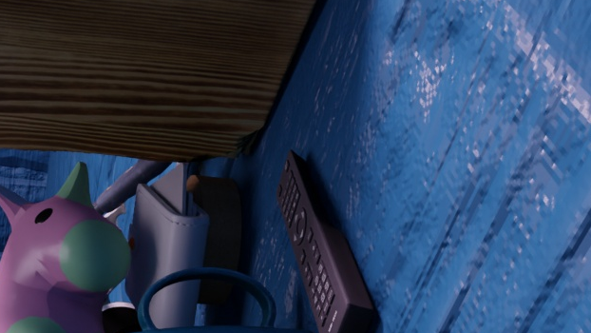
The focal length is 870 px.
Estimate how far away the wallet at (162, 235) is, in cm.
61.1
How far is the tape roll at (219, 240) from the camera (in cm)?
63.8
